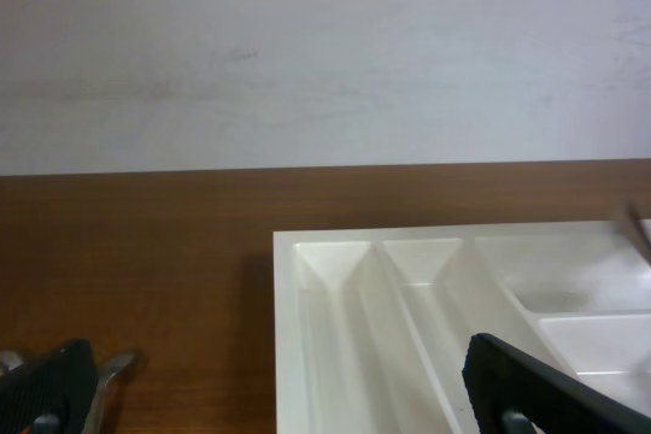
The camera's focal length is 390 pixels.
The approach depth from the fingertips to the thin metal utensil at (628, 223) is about 25.3 cm.
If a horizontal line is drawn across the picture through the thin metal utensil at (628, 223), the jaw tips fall below it.
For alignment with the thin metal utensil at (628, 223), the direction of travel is right.
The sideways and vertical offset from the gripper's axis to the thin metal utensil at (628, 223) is 32.3 cm right and 9.2 cm down.
